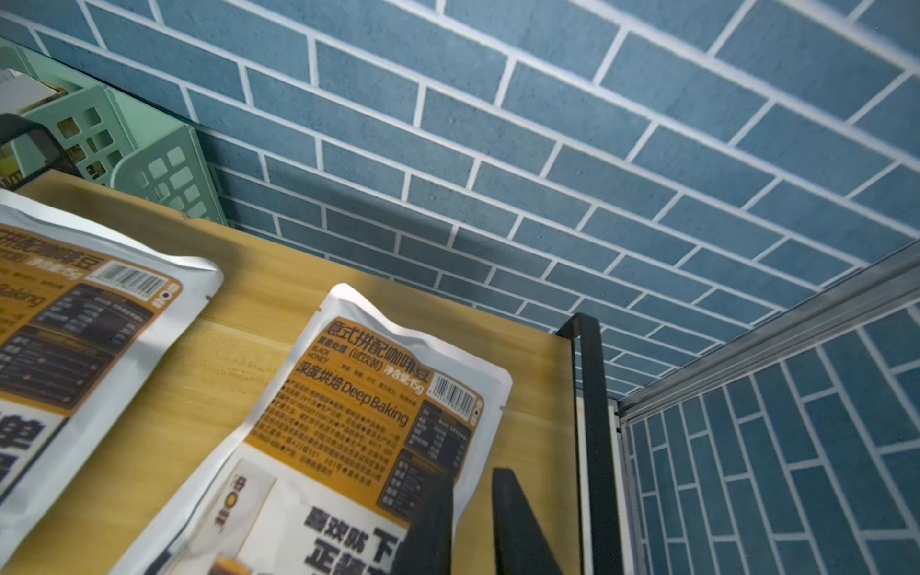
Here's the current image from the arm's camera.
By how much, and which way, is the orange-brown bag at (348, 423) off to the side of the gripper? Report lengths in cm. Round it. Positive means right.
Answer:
-4
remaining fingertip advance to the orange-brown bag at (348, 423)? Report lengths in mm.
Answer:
26
